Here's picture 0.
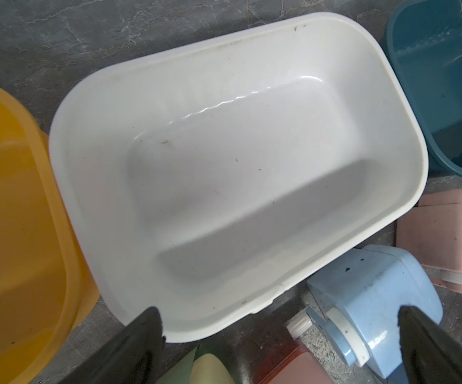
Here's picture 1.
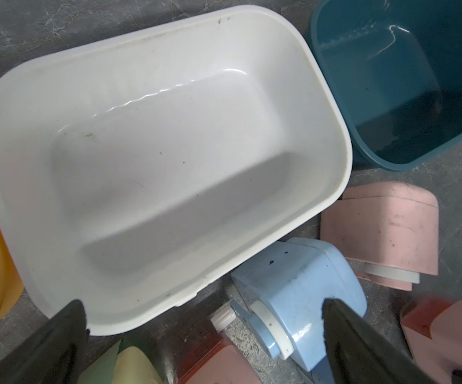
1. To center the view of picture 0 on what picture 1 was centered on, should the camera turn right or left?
right
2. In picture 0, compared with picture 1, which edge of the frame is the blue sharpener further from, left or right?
left
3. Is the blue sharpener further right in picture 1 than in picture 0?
no
